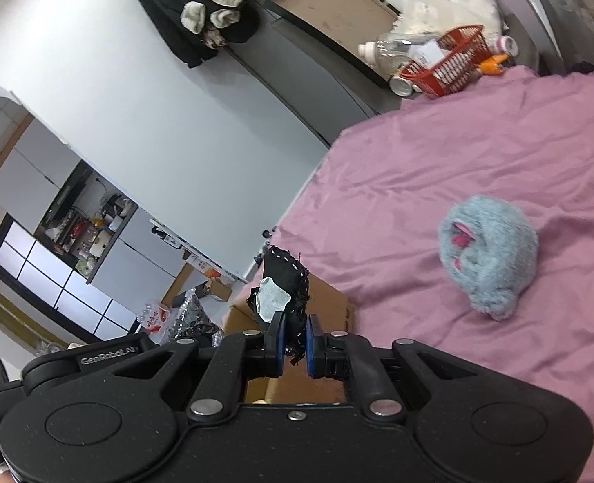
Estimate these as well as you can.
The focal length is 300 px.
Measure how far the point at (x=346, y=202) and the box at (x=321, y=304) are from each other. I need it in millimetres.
I get 241mm.
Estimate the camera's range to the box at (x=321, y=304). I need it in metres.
The box at (x=321, y=304) sits about 0.328m away.
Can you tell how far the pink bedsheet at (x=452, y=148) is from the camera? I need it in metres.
It's about 0.388m away.
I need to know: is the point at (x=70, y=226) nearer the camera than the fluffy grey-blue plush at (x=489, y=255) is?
No
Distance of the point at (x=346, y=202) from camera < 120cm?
Yes
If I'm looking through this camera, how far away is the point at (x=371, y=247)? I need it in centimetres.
40.8cm or so.
